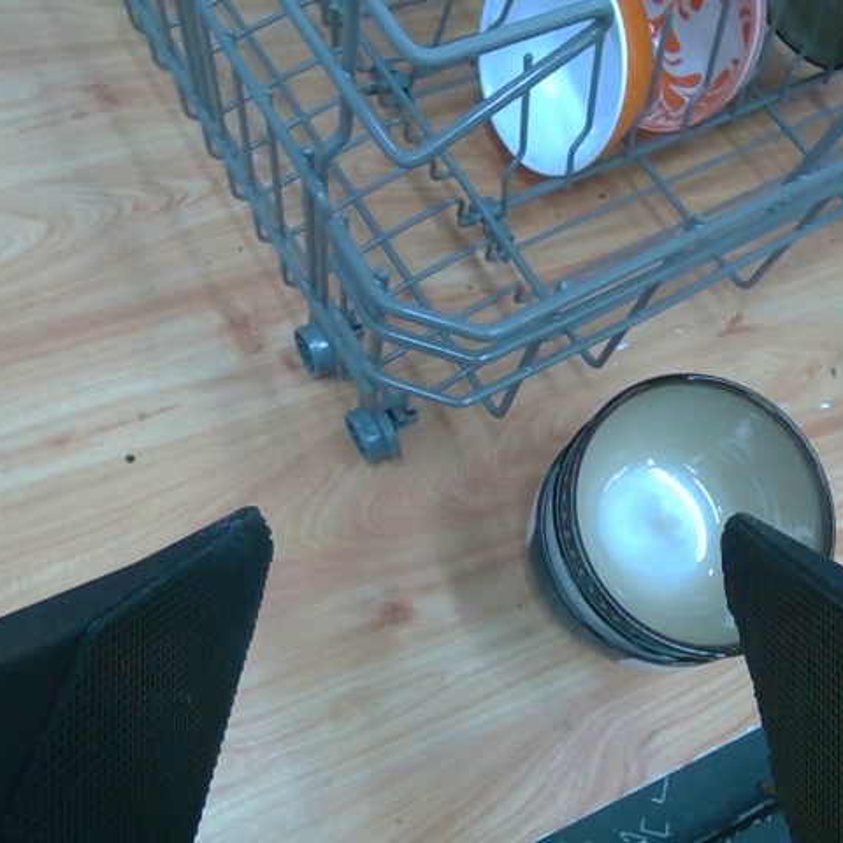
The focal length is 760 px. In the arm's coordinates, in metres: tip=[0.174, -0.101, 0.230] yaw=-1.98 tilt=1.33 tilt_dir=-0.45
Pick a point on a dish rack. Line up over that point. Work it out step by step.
Dish rack: at (469, 276)
Going straight down, the gripper lands at: (417, 676)
Gap right in the picture ≈ 0.016 m
Gap up in the picture ≈ 0.220 m
Picture right, in the arm's axes = (cos(yaw), sin(yaw)) = (cos(-1.98), sin(-1.98)) = (-0.398, -0.917)
Picture up, in the arm's axes = (-sin(yaw), cos(yaw)) = (0.917, -0.398)
Move = gap right * picture right + gap up * picture up = 0.016 * (-0.398, -0.917) + 0.220 * (0.917, -0.398) = (0.195, -0.102) m
New position = tip + move = (0.174, -0.101) + (0.195, -0.102) = (0.369, -0.203) m
Length of the move = sqrt(0.195^2 + (-0.102)^2) = 0.220 m
Lined up before moving (within 0.02 m)? 0.220 >= 0.02, so no
